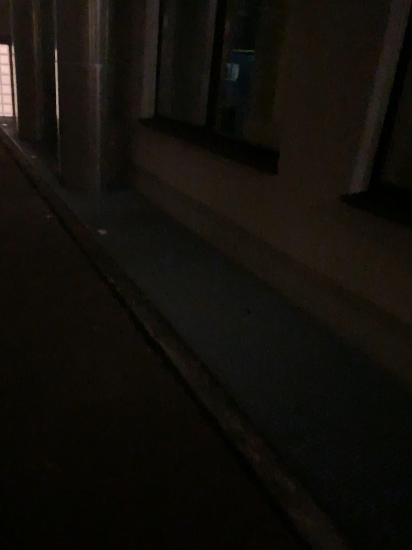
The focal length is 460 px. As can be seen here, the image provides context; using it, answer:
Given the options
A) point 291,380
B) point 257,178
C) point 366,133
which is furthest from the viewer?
point 257,178

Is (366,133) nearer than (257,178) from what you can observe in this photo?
Yes

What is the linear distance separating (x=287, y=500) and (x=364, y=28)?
230 centimetres

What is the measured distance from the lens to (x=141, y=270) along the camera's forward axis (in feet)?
11.1

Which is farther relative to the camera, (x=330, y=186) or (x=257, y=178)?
(x=257, y=178)

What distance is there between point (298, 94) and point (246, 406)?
1.97 m

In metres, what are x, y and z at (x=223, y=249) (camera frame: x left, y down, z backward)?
(-0.15, -0.17, -3.93)

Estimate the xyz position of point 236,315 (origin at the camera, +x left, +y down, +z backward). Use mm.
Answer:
(-195, 296, -2904)

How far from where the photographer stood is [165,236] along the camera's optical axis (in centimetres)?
413

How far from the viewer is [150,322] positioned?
276cm

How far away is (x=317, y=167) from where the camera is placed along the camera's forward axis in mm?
2855

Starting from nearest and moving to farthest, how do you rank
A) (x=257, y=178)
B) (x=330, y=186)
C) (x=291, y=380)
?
(x=291, y=380) < (x=330, y=186) < (x=257, y=178)

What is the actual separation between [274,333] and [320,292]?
1.44ft

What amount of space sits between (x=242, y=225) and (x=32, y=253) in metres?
1.66

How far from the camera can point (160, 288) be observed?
316 cm

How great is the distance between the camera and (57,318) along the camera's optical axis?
2.74 m

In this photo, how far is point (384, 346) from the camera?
2.52 m

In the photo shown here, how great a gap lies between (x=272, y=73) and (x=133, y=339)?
269 cm

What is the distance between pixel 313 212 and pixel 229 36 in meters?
2.03

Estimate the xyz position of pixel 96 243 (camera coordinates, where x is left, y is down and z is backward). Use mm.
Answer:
(904, -218, -3822)

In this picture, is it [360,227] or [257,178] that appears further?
[257,178]

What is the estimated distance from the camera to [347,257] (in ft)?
8.85

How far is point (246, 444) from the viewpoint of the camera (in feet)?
6.24
